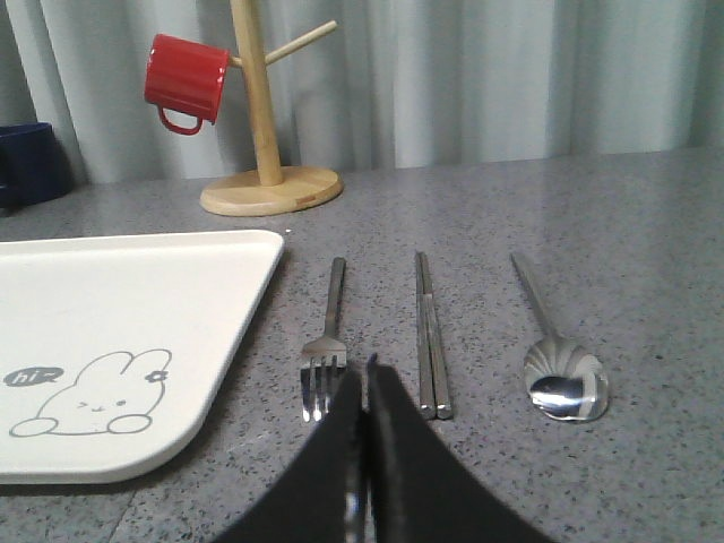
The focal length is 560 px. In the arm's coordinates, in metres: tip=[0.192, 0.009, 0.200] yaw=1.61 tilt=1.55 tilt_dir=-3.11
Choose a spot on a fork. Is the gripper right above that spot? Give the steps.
Fork: pixel (325, 353)
Where the gripper would land: below the image
Error right in the image: about -0.029 m
Error up in the image: about 0.149 m
Image right, in the arm's axes = (cos(yaw), sin(yaw)) = (cos(1.61), sin(1.61)) = (-0.039, 0.999)
Image up, in the arm's axes = (-sin(yaw), cos(yaw)) = (-0.999, -0.039)
Move = error right * image right + error up * image up = -0.029 * (-0.039, 0.999) + 0.149 * (-0.999, -0.039) = (-0.148, -0.035) m
Target = tip + move = (0.192, 0.009) + (-0.148, -0.035) = (0.044, -0.026) m
Length of the move = sqrt((-0.148)^2 + (-0.035)^2) = 0.152 m
Lined up (within 0.02 m)? 0.152 >= 0.02, so no
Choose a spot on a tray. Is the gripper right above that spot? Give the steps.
Tray: pixel (121, 330)
Where the gripper would land: below the image
Error right in the image: about -0.160 m
Error up in the image: about 0.208 m
Image right, in the arm's axes = (cos(yaw), sin(yaw)) = (cos(1.61), sin(1.61)) = (-0.039, 0.999)
Image up, in the arm's axes = (-sin(yaw), cos(yaw)) = (-0.999, -0.039)
Move = error right * image right + error up * image up = -0.160 * (-0.039, 0.999) + 0.208 * (-0.999, -0.039) = (-0.202, -0.168) m
Target = tip + move = (0.192, 0.009) + (-0.202, -0.168) = (-0.010, -0.159) m
Length of the move = sqrt((-0.202)^2 + (-0.168)^2) = 0.263 m
Lined up (within 0.02 m)? 0.263 >= 0.02, so no
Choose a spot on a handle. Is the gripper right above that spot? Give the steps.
Handle: pixel (337, 265)
Where the gripper would land: below the image
Error right in the image: about -0.028 m
Error up in the image: about 0.282 m
Image right, in the arm's axes = (cos(yaw), sin(yaw)) = (cos(1.61), sin(1.61)) = (-0.039, 0.999)
Image up, in the arm's axes = (-sin(yaw), cos(yaw)) = (-0.999, -0.039)
Move = error right * image right + error up * image up = -0.028 * (-0.039, 0.999) + 0.282 * (-0.999, -0.039) = (-0.281, -0.039) m
Target = tip + move = (0.192, 0.009) + (-0.281, -0.039) = (-0.089, -0.030) m
Length of the move = sqrt((-0.281)^2 + (-0.039)^2) = 0.284 m
Lined up (within 0.02 m)? 0.284 >= 0.02, so no
